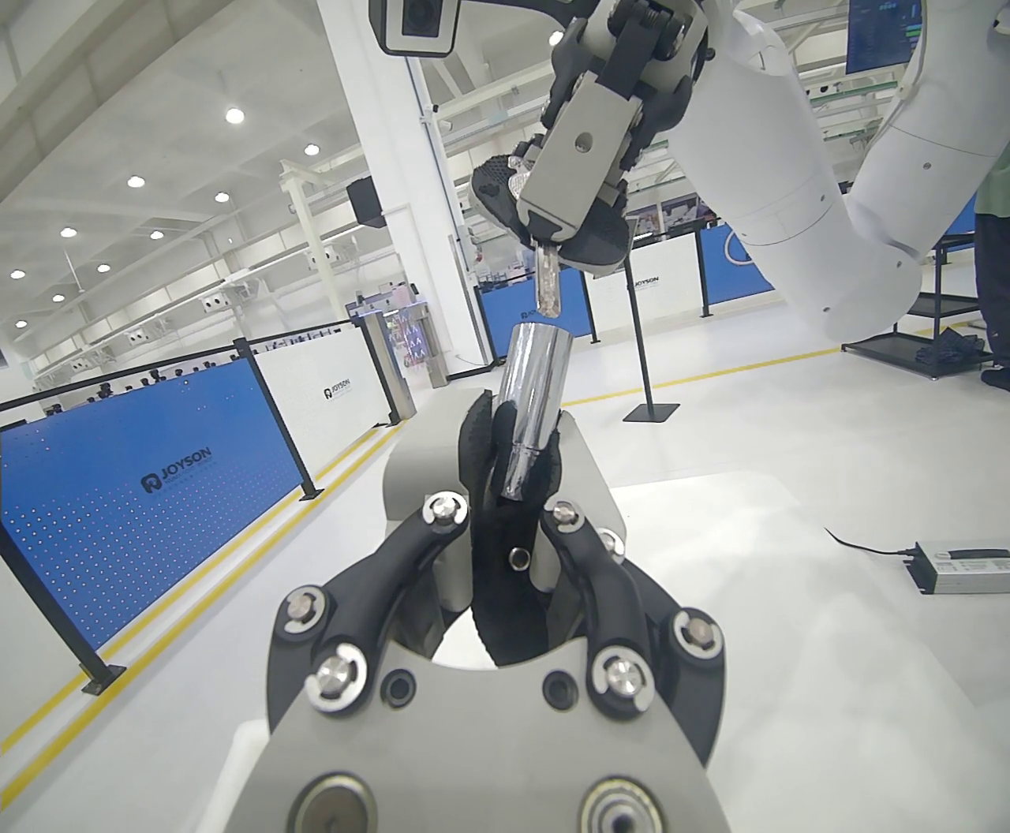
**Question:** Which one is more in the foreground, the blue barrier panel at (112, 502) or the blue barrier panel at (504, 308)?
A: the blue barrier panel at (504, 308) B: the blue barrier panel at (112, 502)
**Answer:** B: the blue barrier panel at (112, 502)

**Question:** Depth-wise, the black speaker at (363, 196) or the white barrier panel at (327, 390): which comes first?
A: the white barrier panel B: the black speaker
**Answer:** A: the white barrier panel

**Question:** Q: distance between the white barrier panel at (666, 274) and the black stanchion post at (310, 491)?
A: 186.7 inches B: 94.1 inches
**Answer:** A: 186.7 inches

